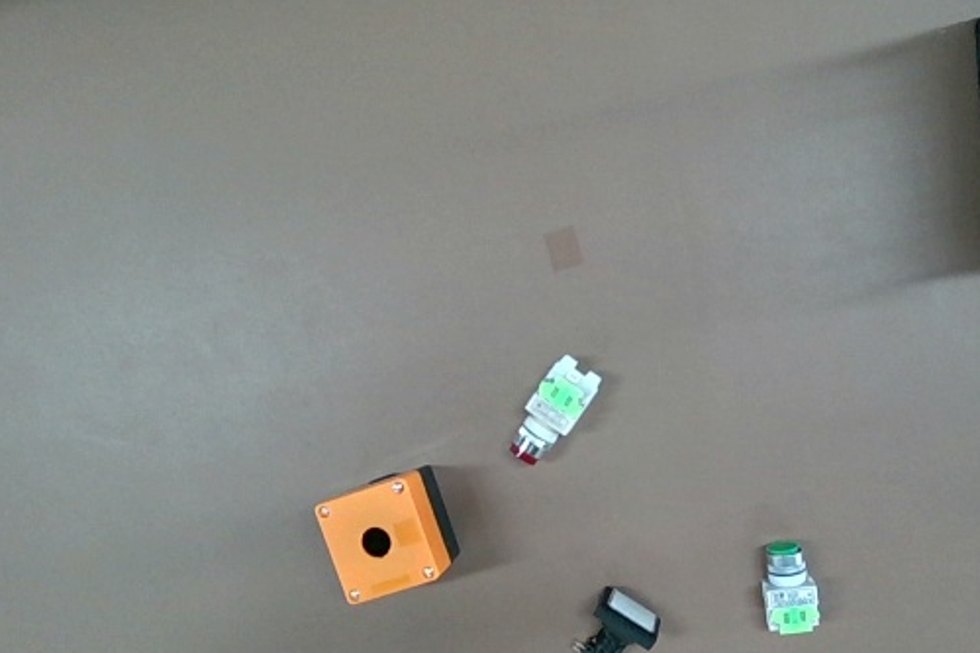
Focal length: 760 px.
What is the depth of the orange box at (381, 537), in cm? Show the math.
Physical size ≈ 8.9 cm
Opposite edges: (329, 555), (448, 516)
Size in pixels = √((448 − 329)² + (555 − 516)²) = 125 px
Depth = focal length × physical size / size in pixels = 760 × 8.9 / 125 = 54.1 cm
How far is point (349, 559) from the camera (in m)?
0.542
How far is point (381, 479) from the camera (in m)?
0.592
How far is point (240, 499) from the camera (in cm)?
60.6
